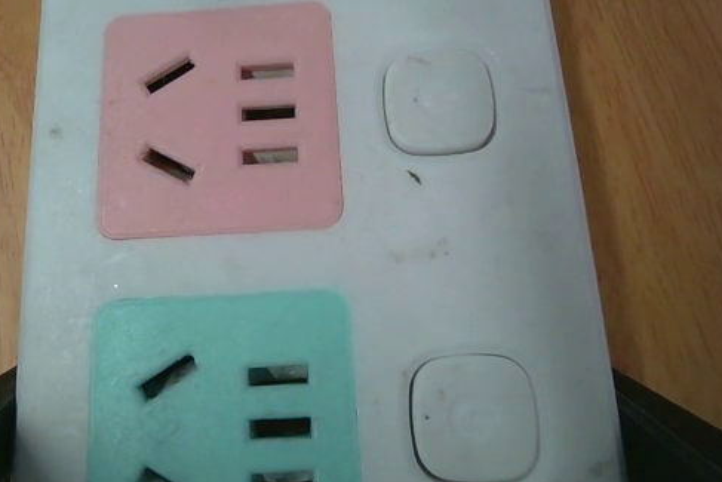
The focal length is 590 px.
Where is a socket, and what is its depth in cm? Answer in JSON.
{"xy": [226, 442], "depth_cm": 7.1}
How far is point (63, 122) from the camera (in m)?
0.085
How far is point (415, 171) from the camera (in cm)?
7.9
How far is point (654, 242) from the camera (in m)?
0.103
